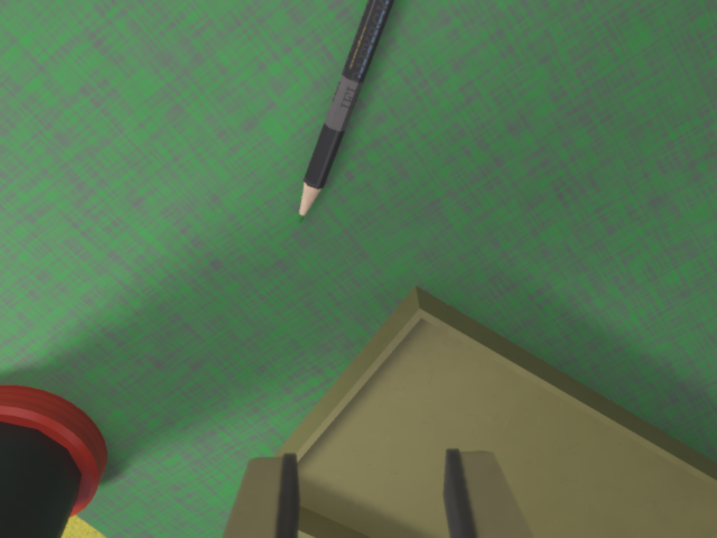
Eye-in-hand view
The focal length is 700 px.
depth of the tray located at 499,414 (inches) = 15.5
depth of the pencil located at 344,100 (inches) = 11.7
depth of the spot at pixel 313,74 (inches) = 11.8
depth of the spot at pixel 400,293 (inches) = 14.0
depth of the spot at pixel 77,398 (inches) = 15.2
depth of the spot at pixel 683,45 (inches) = 11.7
